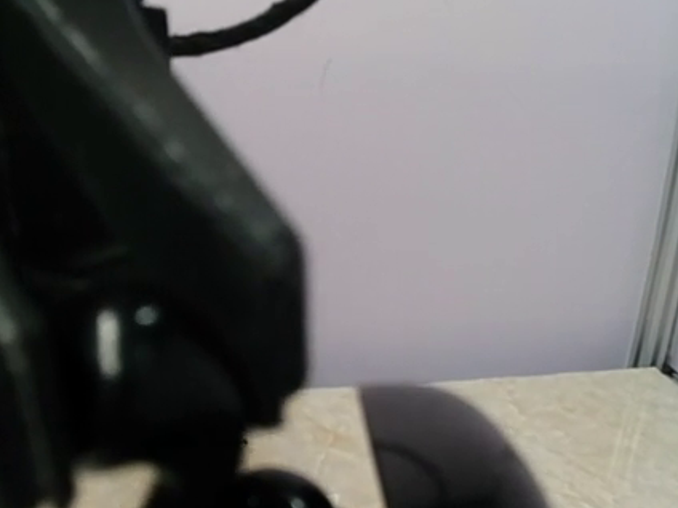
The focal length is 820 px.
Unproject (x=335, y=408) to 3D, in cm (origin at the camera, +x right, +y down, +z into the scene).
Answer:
(-0.3, 14.2, 74.4)

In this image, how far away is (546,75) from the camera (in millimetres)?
803

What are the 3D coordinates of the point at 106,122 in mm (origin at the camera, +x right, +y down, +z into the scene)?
(-19, -11, 66)

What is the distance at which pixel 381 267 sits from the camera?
81.7 centimetres

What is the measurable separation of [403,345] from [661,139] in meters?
0.36

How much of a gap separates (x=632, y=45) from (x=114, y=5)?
83.6 centimetres

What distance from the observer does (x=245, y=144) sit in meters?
0.74

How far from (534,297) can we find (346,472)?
344 mm

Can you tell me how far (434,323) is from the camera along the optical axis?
856mm

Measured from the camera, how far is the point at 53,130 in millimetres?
76

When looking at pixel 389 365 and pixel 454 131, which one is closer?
pixel 454 131

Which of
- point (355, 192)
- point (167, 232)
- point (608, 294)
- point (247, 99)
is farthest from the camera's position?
point (608, 294)

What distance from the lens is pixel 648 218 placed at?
89.8 cm

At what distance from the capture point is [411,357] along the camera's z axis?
861 millimetres

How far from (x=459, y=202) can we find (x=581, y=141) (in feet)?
0.49

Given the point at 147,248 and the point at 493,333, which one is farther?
the point at 493,333

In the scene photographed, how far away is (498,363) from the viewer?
897mm

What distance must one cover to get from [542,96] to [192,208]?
796mm

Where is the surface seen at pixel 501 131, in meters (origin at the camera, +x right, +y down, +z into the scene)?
(0.162, -0.122, 0.808)

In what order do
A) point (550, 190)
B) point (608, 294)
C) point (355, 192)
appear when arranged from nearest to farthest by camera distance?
point (355, 192) → point (550, 190) → point (608, 294)

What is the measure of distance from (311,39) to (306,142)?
0.10m

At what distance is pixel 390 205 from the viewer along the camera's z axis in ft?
2.62

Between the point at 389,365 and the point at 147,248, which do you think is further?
the point at 389,365
